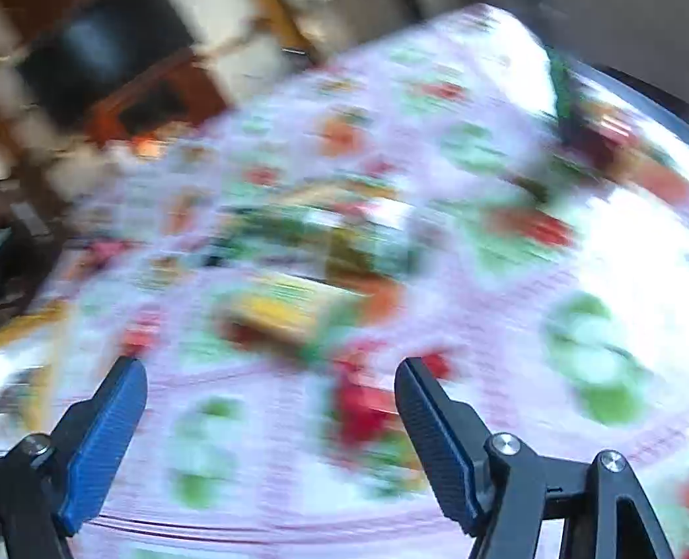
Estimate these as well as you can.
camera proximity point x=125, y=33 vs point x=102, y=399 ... point x=102, y=399
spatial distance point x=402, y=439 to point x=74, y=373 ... 36.2 cm
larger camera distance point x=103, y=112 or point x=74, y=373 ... point x=103, y=112
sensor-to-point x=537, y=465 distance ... 7.2 cm
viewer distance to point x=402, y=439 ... 20.7 cm
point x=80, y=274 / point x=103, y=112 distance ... 233.6 cm
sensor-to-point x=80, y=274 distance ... 55.7 cm
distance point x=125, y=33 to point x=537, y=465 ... 267.9 cm
